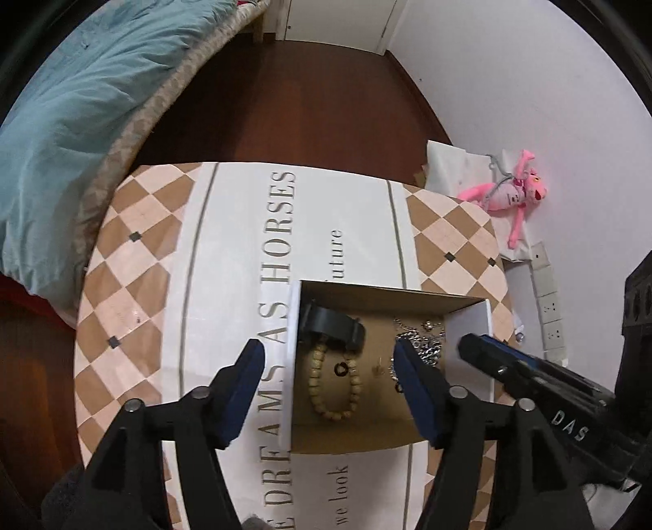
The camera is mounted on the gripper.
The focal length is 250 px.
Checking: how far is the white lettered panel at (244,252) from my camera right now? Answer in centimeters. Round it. 24 cm
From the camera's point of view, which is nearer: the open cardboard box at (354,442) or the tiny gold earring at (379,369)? The open cardboard box
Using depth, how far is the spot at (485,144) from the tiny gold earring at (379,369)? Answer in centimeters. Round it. 103 cm
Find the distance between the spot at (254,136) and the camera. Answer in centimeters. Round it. 86 cm
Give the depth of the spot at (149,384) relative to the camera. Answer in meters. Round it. 0.18 m
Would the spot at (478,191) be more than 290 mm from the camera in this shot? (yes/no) Yes
